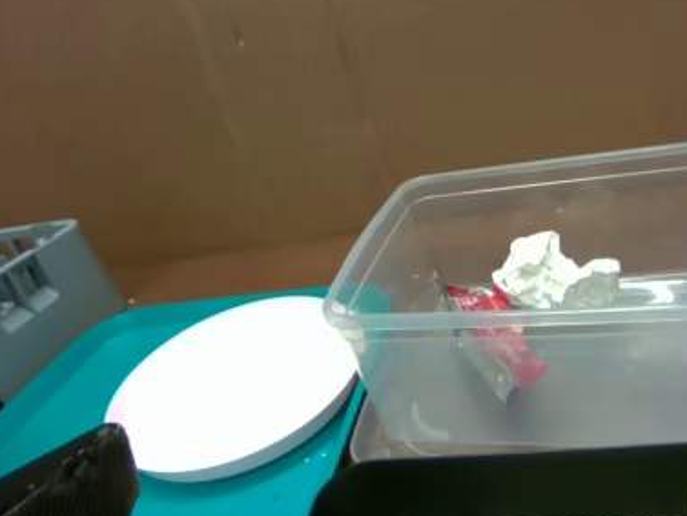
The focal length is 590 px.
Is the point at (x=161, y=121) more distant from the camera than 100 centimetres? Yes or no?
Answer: no
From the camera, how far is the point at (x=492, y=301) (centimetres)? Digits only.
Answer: 39.9
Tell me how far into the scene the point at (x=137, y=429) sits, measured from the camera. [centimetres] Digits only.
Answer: 42.3
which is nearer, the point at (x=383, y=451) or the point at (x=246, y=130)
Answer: point at (x=383, y=451)
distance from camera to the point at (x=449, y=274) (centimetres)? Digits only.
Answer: 45.9
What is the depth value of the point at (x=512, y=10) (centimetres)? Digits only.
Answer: 51.3
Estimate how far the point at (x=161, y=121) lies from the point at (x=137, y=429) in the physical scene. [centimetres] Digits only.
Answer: 35.9
